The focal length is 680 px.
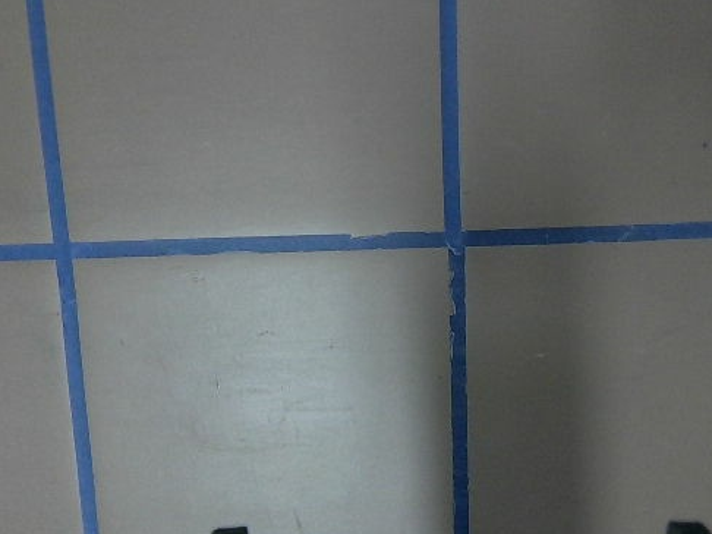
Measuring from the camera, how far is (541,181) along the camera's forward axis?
1.319 ft

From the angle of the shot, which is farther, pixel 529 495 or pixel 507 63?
pixel 529 495

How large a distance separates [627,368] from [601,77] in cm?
17.8

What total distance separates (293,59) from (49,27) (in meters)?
0.14

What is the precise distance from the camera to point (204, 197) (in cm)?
42.1

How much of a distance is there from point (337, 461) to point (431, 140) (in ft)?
0.69

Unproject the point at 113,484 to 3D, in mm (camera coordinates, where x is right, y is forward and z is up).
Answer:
(-158, 448, -142)

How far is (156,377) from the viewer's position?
0.44 meters

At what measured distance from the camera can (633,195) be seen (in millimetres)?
398

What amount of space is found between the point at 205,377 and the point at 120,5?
22.8 centimetres

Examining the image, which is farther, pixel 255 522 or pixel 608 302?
pixel 255 522

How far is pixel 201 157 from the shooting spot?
41.8 cm

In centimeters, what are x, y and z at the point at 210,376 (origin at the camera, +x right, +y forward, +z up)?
(-9.2, 43.4, -6.9)

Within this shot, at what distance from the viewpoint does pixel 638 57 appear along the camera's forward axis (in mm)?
389

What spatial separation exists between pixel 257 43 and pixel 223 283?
14.5cm

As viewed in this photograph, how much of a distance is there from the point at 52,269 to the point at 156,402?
0.343 feet

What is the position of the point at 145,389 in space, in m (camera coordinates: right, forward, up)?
(-0.133, 0.438, -0.078)

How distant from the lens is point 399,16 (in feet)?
1.31

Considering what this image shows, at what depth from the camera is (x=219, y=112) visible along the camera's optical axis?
414 millimetres

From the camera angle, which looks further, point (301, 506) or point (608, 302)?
point (301, 506)

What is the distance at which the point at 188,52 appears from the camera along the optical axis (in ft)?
1.35
